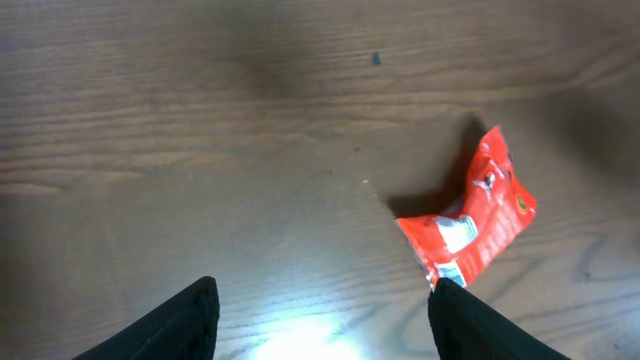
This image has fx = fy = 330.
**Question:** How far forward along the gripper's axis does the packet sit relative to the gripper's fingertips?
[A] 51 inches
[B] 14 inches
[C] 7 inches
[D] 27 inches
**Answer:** [C] 7 inches

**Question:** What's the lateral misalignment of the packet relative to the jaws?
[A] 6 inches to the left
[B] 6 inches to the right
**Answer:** [B] 6 inches to the right

